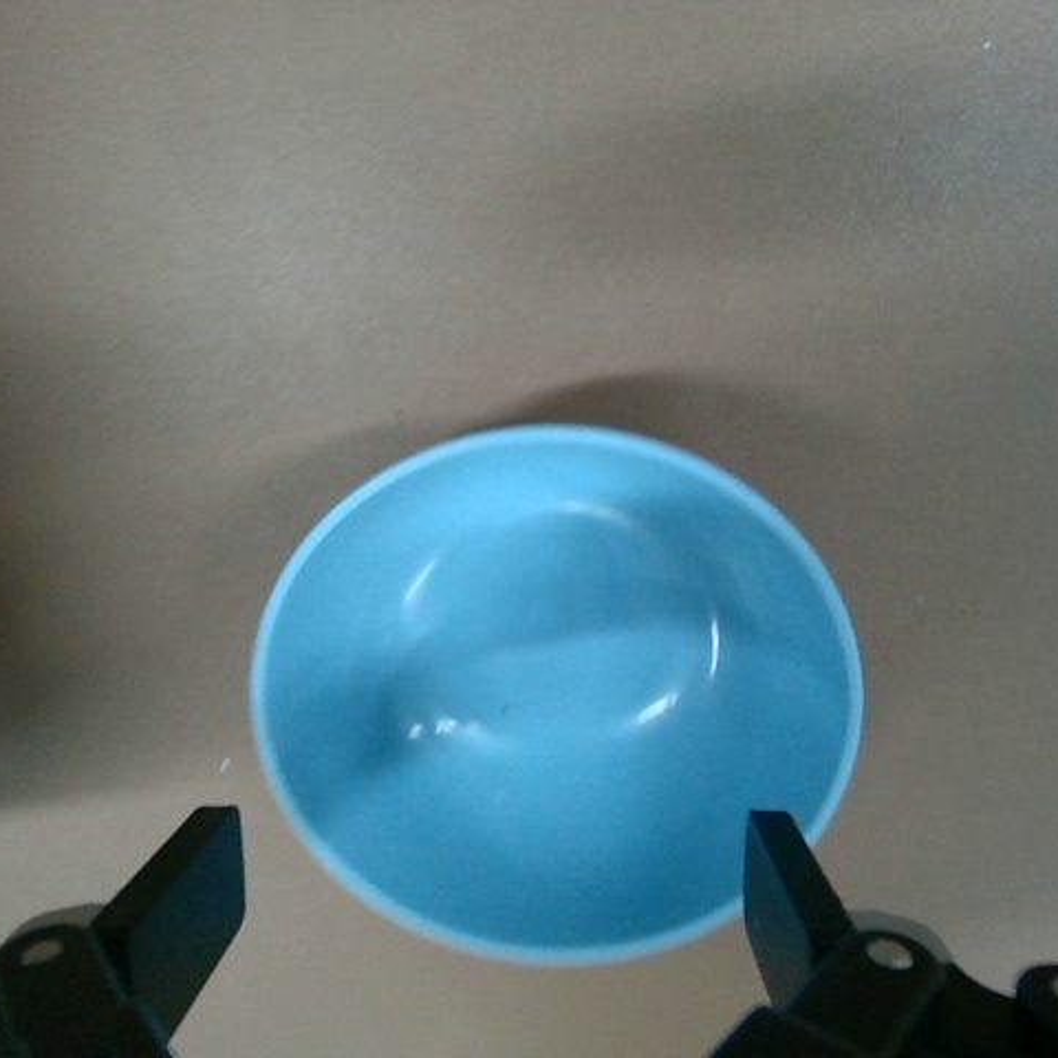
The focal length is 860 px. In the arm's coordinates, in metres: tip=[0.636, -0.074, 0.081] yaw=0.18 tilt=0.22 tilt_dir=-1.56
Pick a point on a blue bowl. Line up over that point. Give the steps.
Blue bowl: at (552, 651)
Going straight down, the gripper lands at: (517, 691)
Offset right in the picture ≈ 0.010 m
Offset up in the picture ≈ 0.011 m
Picture right, in the arm's axes = (cos(yaw), sin(yaw)) = (cos(0.18), sin(0.18)) = (0.984, 0.179)
Picture up, in the arm's axes = (-sin(yaw), cos(yaw)) = (-0.179, 0.984)
Move = offset right × picture right + offset up × picture up = 0.010 × (0.984, 0.179) + 0.011 × (-0.179, 0.984) = (0.008, 0.013) m
Target = tip + move = (0.636, -0.074) + (0.008, 0.013) = (0.644, -0.061) m
Distance to move = √(0.008² + 0.013²) = 0.015 m
Lined up before the move (within 0.02 m)? 0.015 < 0.02, so yes
